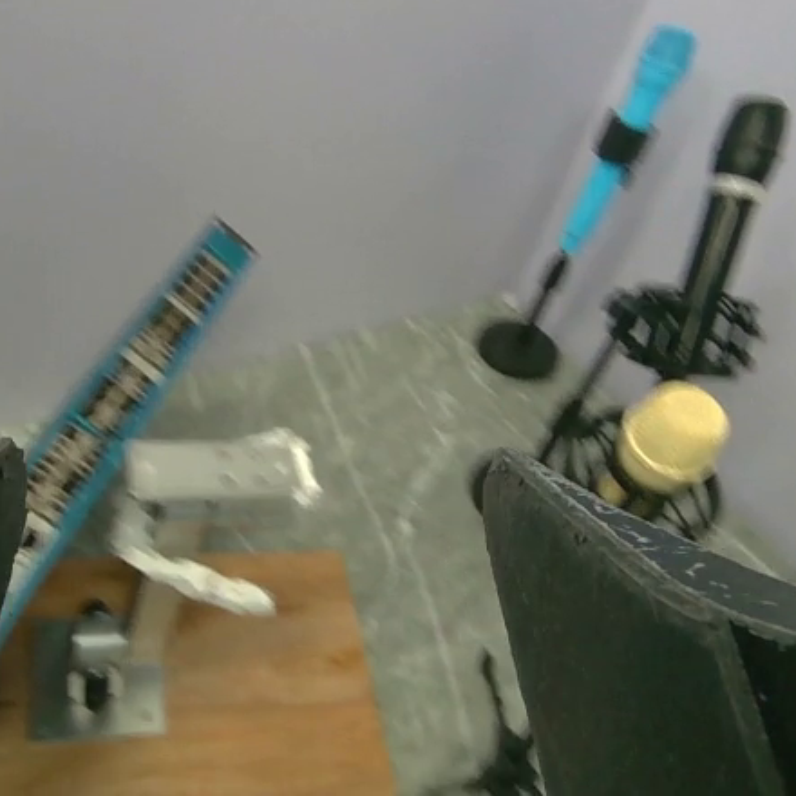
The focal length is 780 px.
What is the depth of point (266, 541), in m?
0.743
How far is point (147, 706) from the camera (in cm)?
59.5
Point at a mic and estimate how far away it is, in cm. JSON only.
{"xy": [748, 149], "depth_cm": 55.8}
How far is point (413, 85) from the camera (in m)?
0.776
